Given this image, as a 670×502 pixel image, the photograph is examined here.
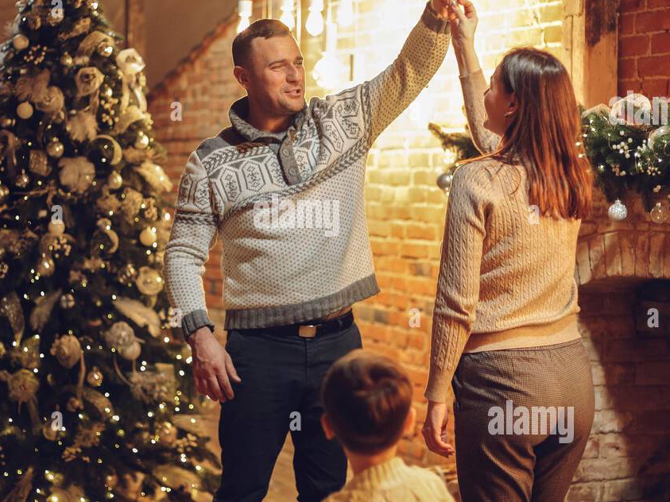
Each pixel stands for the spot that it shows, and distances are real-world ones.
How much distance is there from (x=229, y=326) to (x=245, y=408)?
20 cm

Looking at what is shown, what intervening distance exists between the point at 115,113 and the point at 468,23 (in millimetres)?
2164

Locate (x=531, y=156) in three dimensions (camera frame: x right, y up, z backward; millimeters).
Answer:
(391, 189, -2418)

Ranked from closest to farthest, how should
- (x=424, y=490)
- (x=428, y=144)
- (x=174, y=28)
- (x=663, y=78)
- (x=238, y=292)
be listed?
1. (x=424, y=490)
2. (x=238, y=292)
3. (x=663, y=78)
4. (x=428, y=144)
5. (x=174, y=28)

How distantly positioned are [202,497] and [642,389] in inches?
74.6

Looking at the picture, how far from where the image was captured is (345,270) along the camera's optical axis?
110 inches

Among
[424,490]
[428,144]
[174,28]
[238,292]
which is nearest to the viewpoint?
[424,490]

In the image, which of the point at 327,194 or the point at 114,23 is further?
the point at 114,23

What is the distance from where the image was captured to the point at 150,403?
4.60 meters

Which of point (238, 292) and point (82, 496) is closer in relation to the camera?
point (238, 292)

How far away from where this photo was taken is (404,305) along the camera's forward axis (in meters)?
5.84

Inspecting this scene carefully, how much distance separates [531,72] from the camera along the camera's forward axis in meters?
2.40

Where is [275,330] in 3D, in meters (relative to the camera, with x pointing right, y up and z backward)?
(-0.14, -0.18, -2.73)

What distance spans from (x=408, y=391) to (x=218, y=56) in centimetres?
613

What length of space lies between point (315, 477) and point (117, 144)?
2129 millimetres

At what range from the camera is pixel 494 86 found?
2.47m

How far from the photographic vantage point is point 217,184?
9.16 feet

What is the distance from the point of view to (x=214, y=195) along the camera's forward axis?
9.17ft

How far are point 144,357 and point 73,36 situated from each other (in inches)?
49.3

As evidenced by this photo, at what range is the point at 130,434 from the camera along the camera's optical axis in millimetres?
4613

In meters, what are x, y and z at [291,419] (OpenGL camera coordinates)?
(-0.10, -0.39, -2.79)

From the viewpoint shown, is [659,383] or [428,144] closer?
[659,383]

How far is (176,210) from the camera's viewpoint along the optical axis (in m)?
2.87
